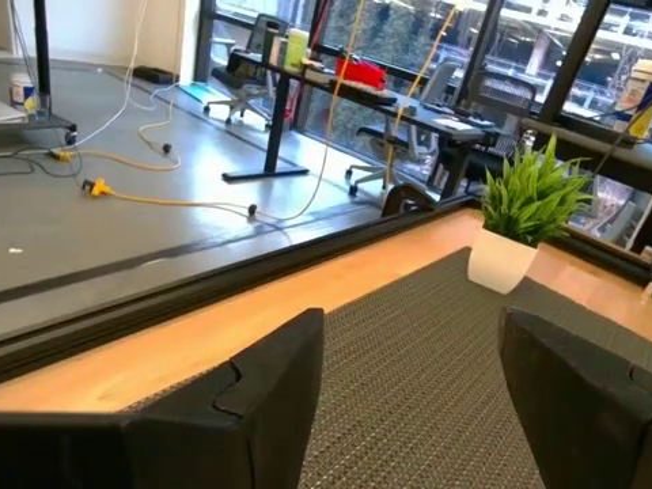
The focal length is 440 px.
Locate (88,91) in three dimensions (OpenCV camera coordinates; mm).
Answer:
(-2046, -1325, 3963)

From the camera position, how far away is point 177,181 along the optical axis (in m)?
2.777

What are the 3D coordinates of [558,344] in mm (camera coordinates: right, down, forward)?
(43, 18, 77)

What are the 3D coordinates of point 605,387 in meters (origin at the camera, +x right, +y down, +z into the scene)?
(0.041, 0.021, 0.061)

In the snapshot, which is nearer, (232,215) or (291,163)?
(232,215)

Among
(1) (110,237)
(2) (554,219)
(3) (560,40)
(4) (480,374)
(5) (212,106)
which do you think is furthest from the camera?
(5) (212,106)

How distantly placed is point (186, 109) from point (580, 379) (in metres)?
4.573

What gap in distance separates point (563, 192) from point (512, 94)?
294.9 cm

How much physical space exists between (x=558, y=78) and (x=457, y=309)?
85.7cm

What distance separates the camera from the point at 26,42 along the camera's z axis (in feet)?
12.745

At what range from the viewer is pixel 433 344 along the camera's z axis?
382mm

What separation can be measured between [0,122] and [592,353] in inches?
126.33

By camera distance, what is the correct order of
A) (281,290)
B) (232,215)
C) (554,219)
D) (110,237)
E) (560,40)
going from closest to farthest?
(281,290) → (554,219) → (110,237) → (232,215) → (560,40)

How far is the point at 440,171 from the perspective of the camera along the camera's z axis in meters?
3.065

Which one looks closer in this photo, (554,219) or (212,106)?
(554,219)

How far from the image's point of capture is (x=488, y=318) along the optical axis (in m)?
0.446

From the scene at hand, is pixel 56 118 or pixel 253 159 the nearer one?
pixel 56 118

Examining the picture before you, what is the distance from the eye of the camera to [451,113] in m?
2.435

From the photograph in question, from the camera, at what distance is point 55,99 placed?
140.28 inches

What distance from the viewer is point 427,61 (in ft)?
10.302

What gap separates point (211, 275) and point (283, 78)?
8.842 ft

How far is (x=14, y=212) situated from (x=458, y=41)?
299.2cm

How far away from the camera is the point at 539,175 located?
18.12 inches
